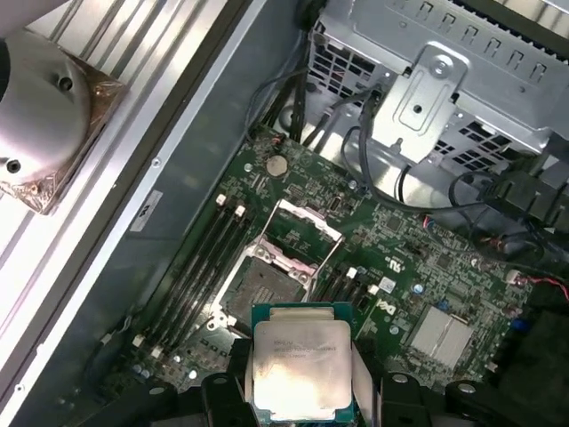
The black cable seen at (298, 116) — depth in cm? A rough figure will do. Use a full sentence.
The camera is separated from the black cable seen at (298, 116) by 35 centimeters.
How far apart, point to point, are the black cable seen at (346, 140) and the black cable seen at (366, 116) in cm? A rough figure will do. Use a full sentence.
In the real scene, the black cable seen at (346, 140) and the black cable seen at (366, 116) are separated by 8 centimeters, point to point.
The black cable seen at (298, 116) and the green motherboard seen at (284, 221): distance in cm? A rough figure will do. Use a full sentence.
Going straight from the black cable seen at (298, 116) to the green motherboard seen at (284, 221) covers 11 centimeters.
